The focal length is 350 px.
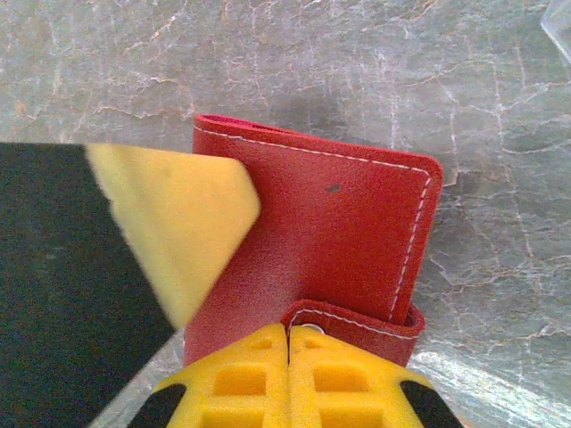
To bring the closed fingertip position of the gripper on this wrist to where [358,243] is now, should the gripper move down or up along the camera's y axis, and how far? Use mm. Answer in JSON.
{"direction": "up", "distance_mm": 26}

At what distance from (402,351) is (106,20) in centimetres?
26.0

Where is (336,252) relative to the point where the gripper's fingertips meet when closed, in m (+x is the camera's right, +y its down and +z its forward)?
(0.013, -0.024, 0.002)

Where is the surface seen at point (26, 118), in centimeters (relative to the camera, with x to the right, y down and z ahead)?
(-23.6, -8.4, 31.0)

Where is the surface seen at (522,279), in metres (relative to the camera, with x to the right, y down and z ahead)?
(0.079, 0.023, 0.116)

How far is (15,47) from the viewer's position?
306 millimetres

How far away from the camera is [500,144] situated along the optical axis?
0.379ft

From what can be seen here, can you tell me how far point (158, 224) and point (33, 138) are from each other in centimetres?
32.6

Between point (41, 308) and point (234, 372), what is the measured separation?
1.46 inches

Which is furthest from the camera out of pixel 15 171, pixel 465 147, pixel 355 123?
pixel 355 123

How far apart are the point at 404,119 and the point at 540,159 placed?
0.046 meters

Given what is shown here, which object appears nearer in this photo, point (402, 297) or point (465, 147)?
point (402, 297)

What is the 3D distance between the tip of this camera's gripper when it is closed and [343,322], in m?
0.015

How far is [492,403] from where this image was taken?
0.413 ft

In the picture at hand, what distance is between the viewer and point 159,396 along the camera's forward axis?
0.061m

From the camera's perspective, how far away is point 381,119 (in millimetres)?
137

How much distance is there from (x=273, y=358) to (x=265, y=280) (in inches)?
1.22

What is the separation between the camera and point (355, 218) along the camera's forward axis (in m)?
0.093

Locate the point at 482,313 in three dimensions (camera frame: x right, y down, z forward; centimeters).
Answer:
(7.0, 3.7, 12.5)

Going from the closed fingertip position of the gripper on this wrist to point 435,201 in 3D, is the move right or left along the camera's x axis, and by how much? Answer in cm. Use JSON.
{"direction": "right", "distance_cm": 3.7}

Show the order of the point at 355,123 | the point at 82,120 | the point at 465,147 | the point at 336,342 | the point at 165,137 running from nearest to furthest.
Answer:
1. the point at 336,342
2. the point at 465,147
3. the point at 355,123
4. the point at 165,137
5. the point at 82,120

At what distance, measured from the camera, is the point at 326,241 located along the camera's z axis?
9.6 centimetres

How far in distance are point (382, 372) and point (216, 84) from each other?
0.161 metres

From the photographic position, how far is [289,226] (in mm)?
97

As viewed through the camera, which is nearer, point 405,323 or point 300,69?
point 405,323

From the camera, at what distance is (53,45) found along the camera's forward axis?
269 millimetres

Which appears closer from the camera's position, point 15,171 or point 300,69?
point 15,171
